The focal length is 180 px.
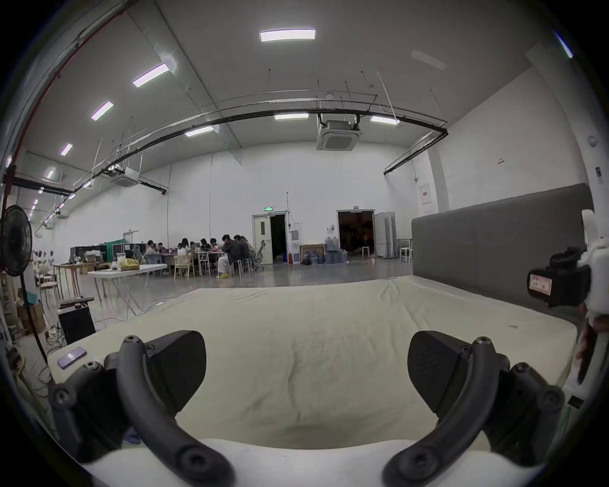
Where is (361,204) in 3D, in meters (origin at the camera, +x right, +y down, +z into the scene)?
(2.433, -1.681, 7.364)

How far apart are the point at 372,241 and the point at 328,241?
2308mm

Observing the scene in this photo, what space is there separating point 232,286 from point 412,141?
370.23 inches

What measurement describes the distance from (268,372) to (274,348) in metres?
0.131

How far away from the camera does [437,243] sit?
107.4 cm

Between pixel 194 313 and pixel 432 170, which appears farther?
pixel 432 170

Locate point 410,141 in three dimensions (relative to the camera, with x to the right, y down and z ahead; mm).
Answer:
(5035, -4880, 6780)

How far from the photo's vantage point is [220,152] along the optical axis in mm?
7104

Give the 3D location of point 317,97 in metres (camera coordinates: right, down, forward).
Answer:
(0.385, -4.521, 4.370)

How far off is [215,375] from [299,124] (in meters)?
7.439

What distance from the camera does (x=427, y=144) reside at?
430.8 cm

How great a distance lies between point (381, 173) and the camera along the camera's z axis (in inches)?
290.74

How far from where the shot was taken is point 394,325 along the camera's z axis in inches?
24.53

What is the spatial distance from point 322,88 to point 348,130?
6.559ft

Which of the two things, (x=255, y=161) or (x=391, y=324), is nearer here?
(x=391, y=324)

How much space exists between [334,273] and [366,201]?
13.791ft

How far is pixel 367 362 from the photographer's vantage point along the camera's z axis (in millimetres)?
429

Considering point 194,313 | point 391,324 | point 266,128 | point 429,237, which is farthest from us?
point 266,128

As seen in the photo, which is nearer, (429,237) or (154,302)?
(429,237)

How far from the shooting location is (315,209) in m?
7.296

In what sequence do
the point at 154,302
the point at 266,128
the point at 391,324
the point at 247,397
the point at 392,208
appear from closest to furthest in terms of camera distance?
1. the point at 247,397
2. the point at 391,324
3. the point at 154,302
4. the point at 266,128
5. the point at 392,208

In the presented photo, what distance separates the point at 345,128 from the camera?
11.631 ft

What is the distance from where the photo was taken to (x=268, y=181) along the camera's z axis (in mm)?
7212
